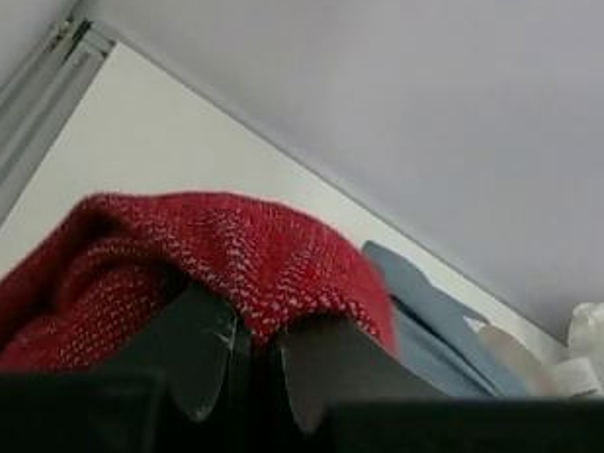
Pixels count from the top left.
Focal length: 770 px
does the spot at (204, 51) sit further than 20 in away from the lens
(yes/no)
yes
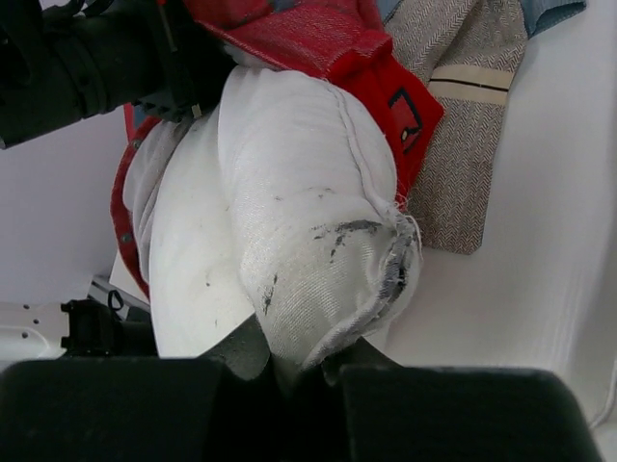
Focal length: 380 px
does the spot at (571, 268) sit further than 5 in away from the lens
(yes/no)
yes
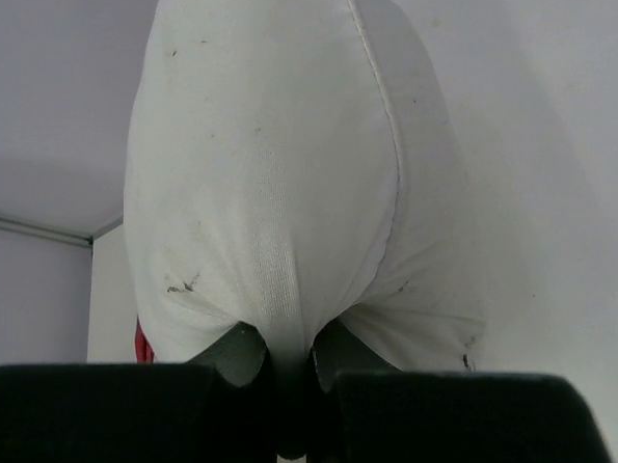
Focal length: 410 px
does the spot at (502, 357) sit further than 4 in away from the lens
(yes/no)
yes
